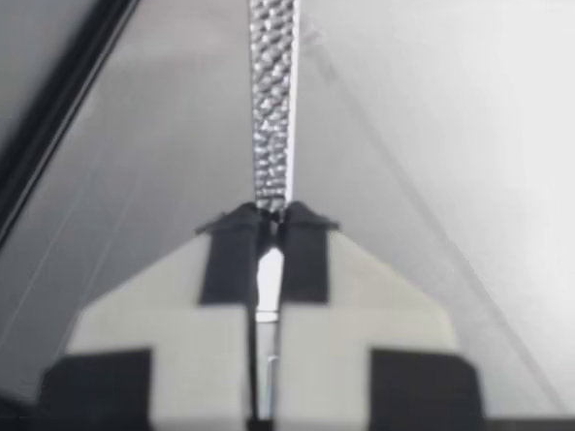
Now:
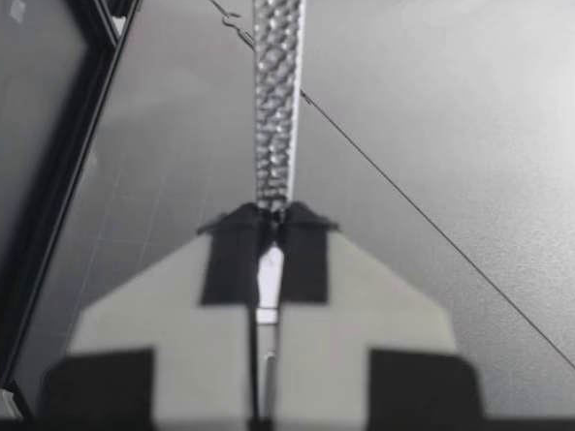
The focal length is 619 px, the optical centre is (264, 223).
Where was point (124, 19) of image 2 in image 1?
out of view
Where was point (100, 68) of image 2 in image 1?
[115, 8]
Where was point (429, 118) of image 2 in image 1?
[453, 121]
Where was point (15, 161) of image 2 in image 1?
[5, 88]
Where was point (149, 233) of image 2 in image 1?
[137, 191]
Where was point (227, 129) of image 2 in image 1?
[238, 96]
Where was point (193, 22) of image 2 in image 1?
out of view
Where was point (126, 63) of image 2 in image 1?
[144, 9]
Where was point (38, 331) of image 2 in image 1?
[0, 275]
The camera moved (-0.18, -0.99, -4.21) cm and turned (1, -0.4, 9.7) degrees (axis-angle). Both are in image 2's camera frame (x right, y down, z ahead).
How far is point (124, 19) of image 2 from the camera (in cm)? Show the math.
Same point in image 1: out of view, so can't triangulate
Depth: about 71.1 cm
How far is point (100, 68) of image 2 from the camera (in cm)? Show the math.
Same point in image 1: (115, 8)
Lens distortion: small
With the camera's turn undone = (115, 8) rotated by (-1, 0.4, -9.7) degrees = (87, 48)
Shift in y = 48 - 68 = -20 px
Pixels from centre = 48 - 223 = -175 px
Depth = (focal length * move down - pixels from centre * move ahead) / shift = (619 * (-0.99) - (-175) * (-4.21)) / (-20) = (-612.81 - 736.75) / (-20) = -1349.56 / (-20) = 67.5 cm
